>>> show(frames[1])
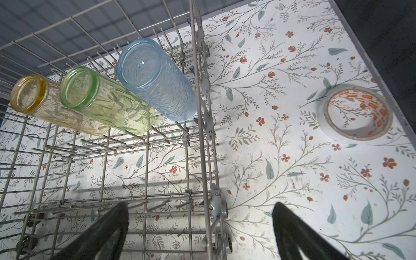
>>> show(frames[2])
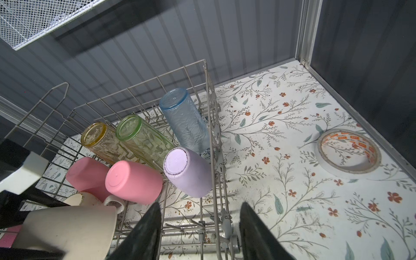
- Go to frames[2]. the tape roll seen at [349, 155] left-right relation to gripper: Right
